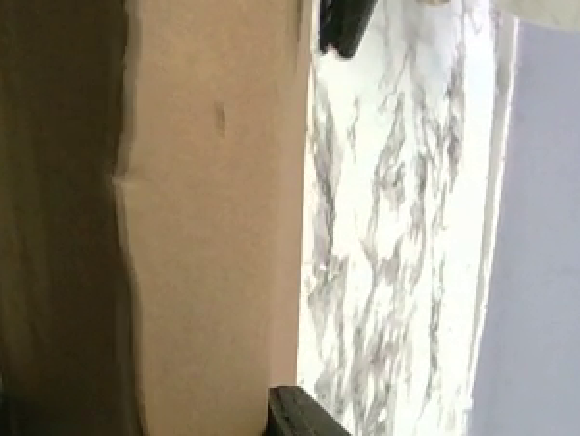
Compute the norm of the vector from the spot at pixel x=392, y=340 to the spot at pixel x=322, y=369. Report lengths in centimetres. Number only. 8.7
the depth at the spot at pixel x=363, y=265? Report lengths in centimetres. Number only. 43.6
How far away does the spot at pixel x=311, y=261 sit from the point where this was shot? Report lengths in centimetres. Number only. 38.7
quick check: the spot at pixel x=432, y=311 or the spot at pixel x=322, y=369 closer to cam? spot at pixel x=322, y=369
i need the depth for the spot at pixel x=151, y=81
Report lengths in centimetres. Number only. 9.6
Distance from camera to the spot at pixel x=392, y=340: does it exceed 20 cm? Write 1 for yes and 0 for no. 1
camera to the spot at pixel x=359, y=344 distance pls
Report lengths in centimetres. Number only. 43.2
